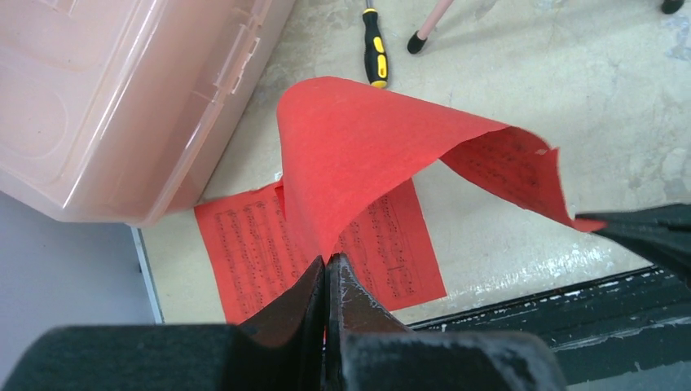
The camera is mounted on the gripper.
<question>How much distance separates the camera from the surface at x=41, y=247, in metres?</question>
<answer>0.407 m</answer>
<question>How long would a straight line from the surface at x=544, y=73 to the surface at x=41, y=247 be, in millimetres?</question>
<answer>651 mm</answer>
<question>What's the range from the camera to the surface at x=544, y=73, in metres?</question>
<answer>0.447 m</answer>
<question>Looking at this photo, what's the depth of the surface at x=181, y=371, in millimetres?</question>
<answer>31 mm</answer>
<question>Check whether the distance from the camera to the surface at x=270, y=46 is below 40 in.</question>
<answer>yes</answer>
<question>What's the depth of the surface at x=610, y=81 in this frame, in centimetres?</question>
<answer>43.8 cm</answer>
